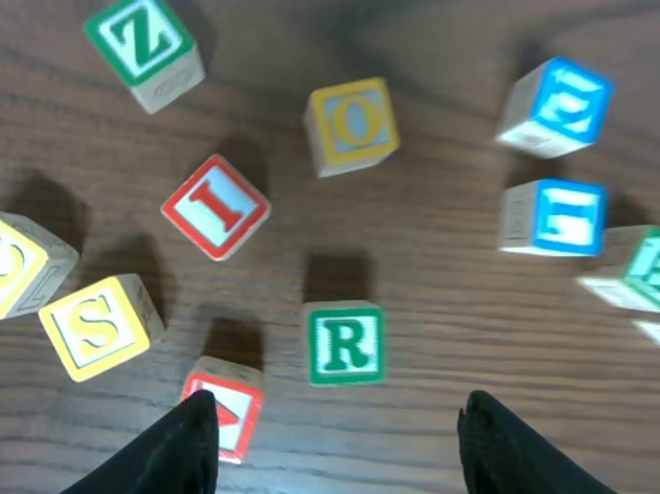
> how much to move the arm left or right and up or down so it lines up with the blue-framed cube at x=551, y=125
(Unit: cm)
right 9.1cm, up 3.7cm
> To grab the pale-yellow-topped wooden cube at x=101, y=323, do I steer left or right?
left
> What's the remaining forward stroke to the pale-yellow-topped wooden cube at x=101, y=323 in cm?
about 6.6cm
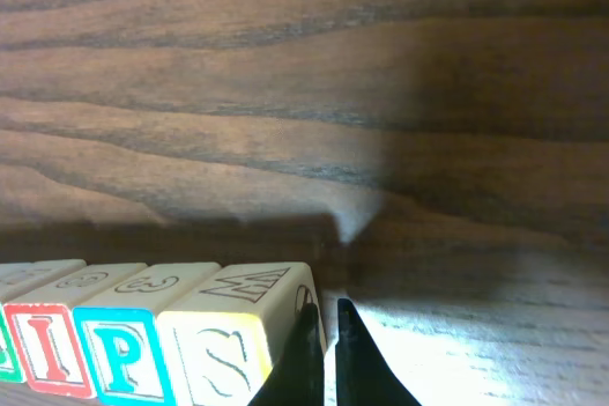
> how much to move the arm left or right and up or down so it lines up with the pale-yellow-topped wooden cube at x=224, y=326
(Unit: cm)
left 2.0cm, up 1.1cm
